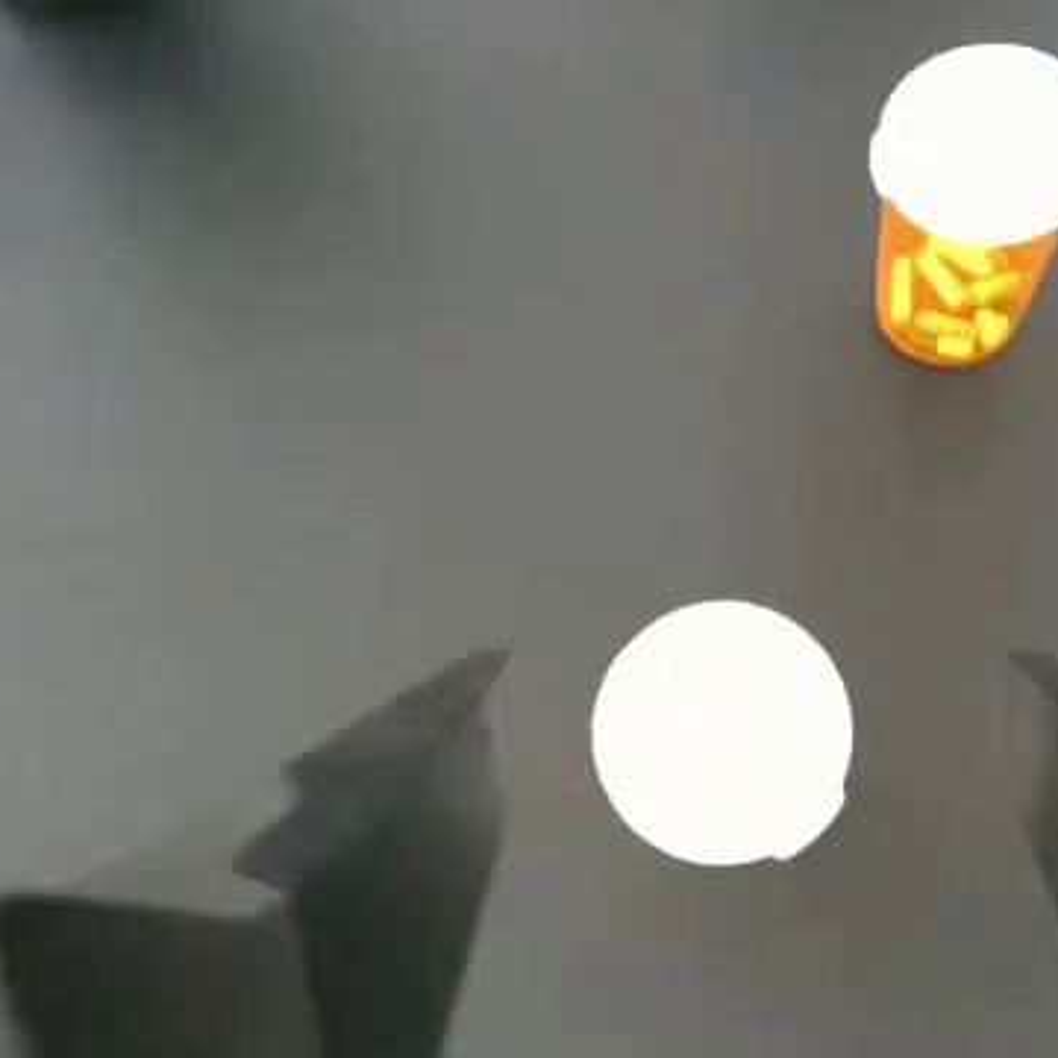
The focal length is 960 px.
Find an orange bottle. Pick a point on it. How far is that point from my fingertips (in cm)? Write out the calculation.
Where the fingertips would meet: at (752, 704), depth ≈ 11.0 cm
Orange bottle: at (991, 127), depth ≈ 19.6 cm
Forward = object depth - fingertip depth = 19.6 - 11.0 = 8.6 cm
Right of the fingertips ≈ 5.8 cm
Down from the fingertips ≈ -10.4 cm
Distance = sqrt(forward^2 + right^2 + down^2) = sqrt(8.6^2 + 5.8^2 + (-10.4)^2) = 14.7 cm
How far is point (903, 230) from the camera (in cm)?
20.4
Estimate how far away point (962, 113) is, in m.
0.198
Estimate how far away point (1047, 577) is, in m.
0.230
